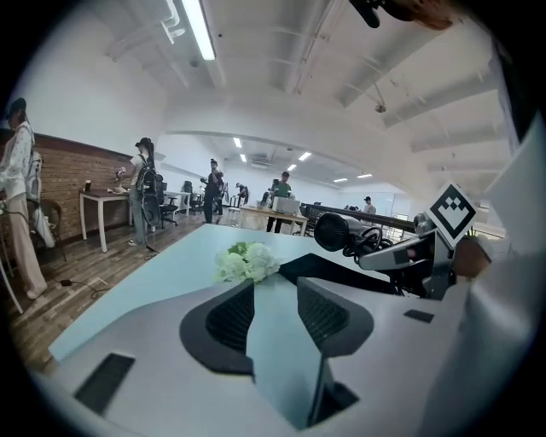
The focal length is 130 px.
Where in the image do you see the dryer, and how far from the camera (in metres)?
(338,230), 0.222 metres

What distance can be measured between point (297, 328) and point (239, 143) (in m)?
5.247

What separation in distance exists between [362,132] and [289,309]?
152.69 inches

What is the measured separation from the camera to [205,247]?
0.427 m

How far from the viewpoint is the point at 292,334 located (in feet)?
0.560

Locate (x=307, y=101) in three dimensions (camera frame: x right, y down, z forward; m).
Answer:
(0.741, -2.570, 2.222)

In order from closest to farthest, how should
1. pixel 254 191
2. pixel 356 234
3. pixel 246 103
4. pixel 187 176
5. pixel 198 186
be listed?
pixel 356 234
pixel 246 103
pixel 187 176
pixel 198 186
pixel 254 191

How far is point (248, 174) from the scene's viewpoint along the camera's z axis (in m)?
5.539

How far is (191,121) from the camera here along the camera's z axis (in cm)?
206.4

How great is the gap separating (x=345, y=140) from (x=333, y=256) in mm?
3071

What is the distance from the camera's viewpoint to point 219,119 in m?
2.141

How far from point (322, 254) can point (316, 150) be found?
2.550 meters

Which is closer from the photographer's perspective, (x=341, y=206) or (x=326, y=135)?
(x=326, y=135)

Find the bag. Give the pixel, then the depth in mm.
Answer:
[338,268], 429 mm

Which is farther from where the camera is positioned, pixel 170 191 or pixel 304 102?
pixel 170 191

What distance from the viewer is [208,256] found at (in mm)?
376

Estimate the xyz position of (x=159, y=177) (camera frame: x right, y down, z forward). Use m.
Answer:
(-2.592, -0.909, 2.266)

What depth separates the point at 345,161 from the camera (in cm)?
260.0

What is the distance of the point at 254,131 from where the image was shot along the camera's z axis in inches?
89.22
